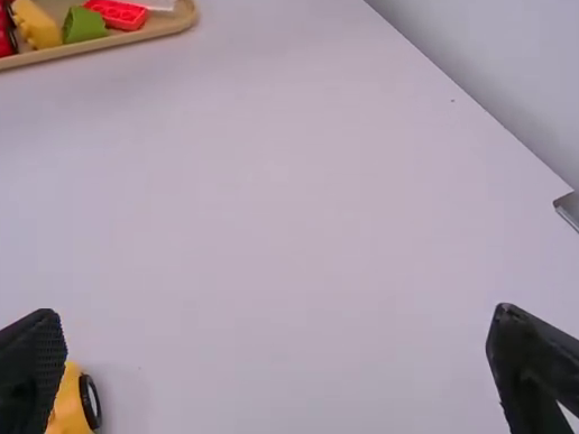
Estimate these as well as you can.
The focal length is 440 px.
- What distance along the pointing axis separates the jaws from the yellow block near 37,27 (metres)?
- Roughly 0.349 m ahead of the tips.
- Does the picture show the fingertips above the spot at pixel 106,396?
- Yes.
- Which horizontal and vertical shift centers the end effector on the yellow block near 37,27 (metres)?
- The offset is 0.218 m to the left and 0.015 m up.
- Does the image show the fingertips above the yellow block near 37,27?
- No.
